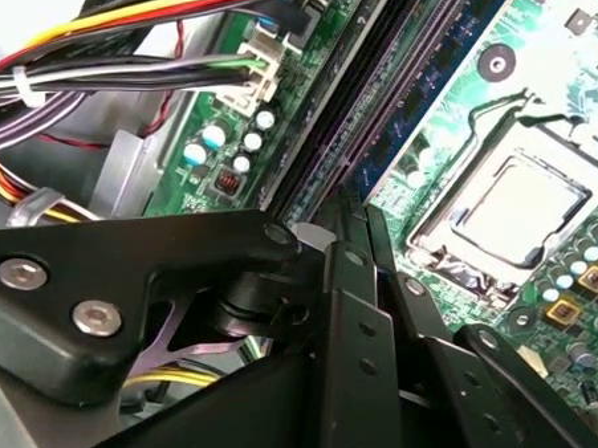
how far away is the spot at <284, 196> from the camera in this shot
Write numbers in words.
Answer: Nineteen centimetres.
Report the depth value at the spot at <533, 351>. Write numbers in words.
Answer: Twenty-two centimetres.
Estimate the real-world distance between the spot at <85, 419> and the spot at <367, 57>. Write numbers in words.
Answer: Thirteen centimetres.
